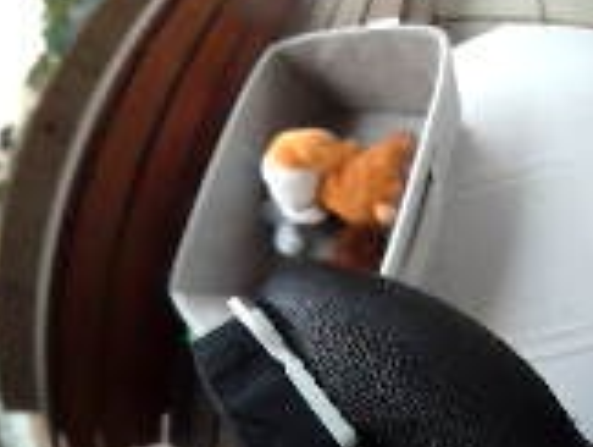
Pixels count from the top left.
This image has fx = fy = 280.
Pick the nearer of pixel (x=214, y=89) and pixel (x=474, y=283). Pixel (x=474, y=283) sits closer.
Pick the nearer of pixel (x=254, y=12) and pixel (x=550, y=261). Pixel (x=550, y=261) sits closer.
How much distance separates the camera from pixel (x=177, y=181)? Depth: 1.042m.
